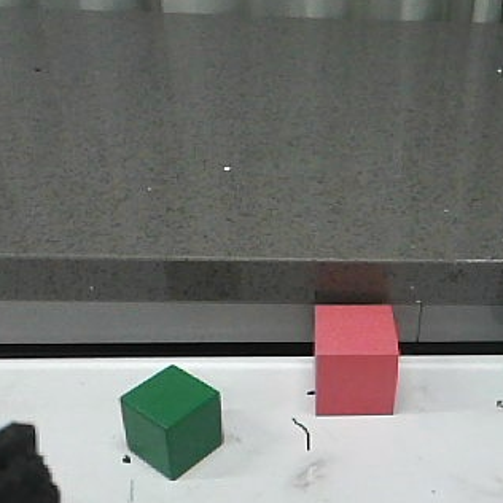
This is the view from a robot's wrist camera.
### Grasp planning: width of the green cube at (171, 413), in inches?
2.7

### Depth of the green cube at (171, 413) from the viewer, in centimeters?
50.9

